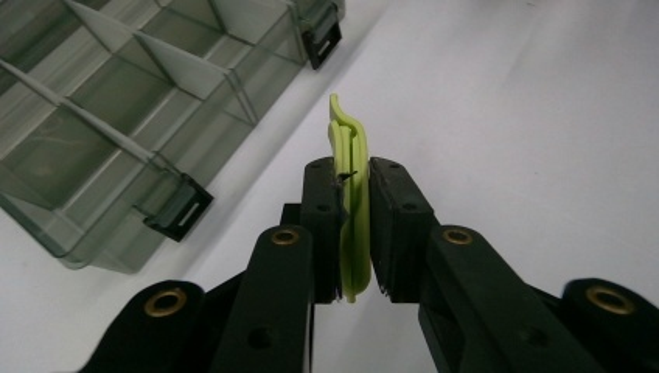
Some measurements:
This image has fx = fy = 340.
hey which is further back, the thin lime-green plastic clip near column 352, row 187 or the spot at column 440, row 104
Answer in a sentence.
It's the spot at column 440, row 104.

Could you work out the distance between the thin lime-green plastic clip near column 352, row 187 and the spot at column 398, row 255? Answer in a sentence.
It's about 1.0 inches.

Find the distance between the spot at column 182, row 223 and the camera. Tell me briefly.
Maybe 6.1 inches.

